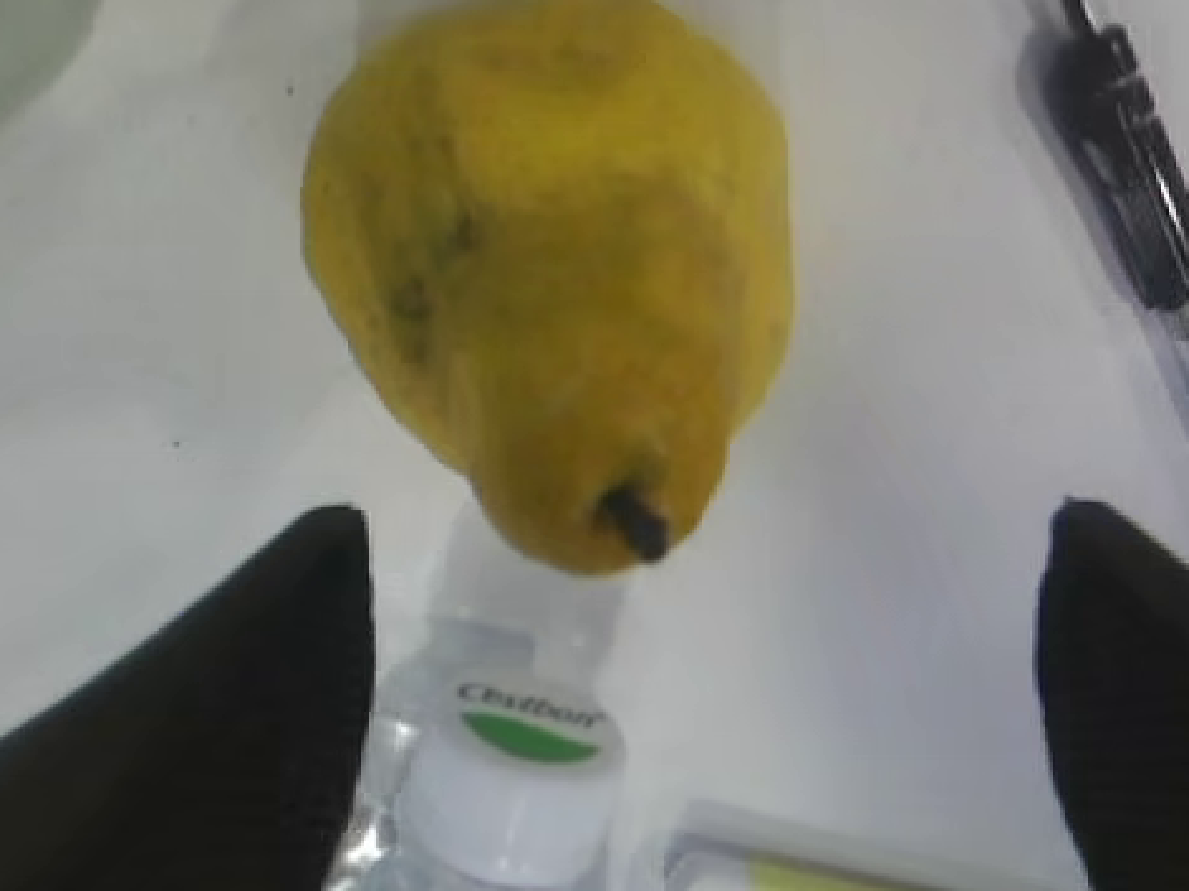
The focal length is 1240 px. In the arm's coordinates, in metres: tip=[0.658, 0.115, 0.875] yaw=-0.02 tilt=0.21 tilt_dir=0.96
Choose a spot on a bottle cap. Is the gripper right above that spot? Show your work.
Bottle cap: pixel (521, 761)
Spot straight below the gripper: (695, 548)
Offset right in the picture ≈ -0.020 m
Offset up in the picture ≈ -0.053 m
Picture right, in the arm's axes = (cos(yaw), sin(yaw)) = (cos(-0.02), sin(-0.02)) = (1.000, -0.020)
Picture up, in the arm's axes = (-sin(yaw), cos(yaw)) = (0.020, 1.000)
Move = offset right × picture right + offset up × picture up = -0.020 × (1.000, -0.020) + (-0.053) × (0.020, 1.000) = (-0.021, -0.053) m
Goal = tip + move = (0.658, 0.115) + (-0.021, -0.053) = (0.637, 0.062) m
Distance to move = √((-0.021)² + (-0.053)²) = 0.057 m
Lined up (within 0.02 m)? 0.057 ≥ 0.02, so no
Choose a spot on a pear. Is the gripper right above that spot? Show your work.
Pear: pixel (546, 258)
Spot straight below the gripper: (695, 548)
Offset right in the picture ≈ -0.016 m
Offset up in the picture ≈ 0.029 m
Picture right, in the arm's axes = (cos(yaw), sin(yaw)) = (cos(-0.02), sin(-0.02)) = (1.000, -0.020)
Picture up, in the arm's axes = (-sin(yaw), cos(yaw)) = (0.020, 1.000)
Move = offset right × picture right + offset up × picture up = -0.016 × (1.000, -0.020) + 0.029 × (0.020, 1.000) = (-0.015, 0.029) m
Goal = tip + move = (0.658, 0.115) + (-0.015, 0.029) = (0.643, 0.144) m
Distance to move = √((-0.015)² + 0.029²) = 0.033 m
Lined up (within 0.02 m)? 0.033 ≥ 0.02, so no
